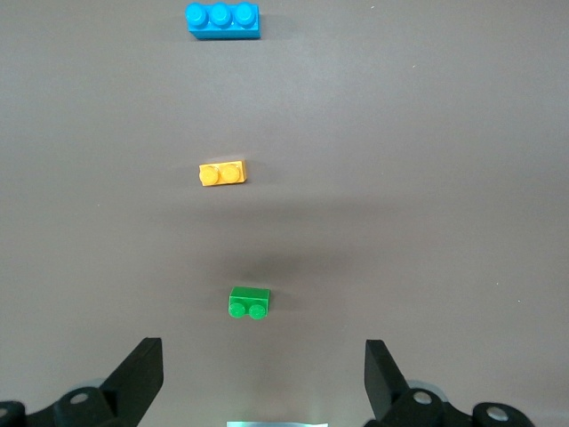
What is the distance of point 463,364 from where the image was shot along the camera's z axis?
62.7 cm

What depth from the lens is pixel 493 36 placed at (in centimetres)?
48.7

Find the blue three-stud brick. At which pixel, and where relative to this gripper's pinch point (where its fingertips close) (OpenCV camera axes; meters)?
(223,18), offset (-0.071, -0.316, 0.271)

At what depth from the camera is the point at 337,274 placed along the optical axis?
0.584 m

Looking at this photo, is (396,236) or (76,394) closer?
(76,394)

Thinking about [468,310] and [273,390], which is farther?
[273,390]

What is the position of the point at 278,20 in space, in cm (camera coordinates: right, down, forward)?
(-1.2, -28.0, 48.5)

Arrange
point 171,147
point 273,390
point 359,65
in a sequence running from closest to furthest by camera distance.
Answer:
point 359,65 < point 171,147 < point 273,390

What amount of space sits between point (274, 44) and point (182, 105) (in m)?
0.162

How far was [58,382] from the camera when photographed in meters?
0.647

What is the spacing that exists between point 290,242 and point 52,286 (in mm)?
424

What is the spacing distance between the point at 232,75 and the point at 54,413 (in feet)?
1.589

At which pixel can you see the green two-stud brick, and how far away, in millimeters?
(250, 303), 551 millimeters

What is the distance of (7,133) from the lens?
20.82 inches

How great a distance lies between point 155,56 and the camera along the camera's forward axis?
0.499 m

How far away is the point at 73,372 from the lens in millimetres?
641

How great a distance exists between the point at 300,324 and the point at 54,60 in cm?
56.7

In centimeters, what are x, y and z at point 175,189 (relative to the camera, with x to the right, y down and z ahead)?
(-17.8, -4.4, 55.0)

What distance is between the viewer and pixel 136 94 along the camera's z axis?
513mm
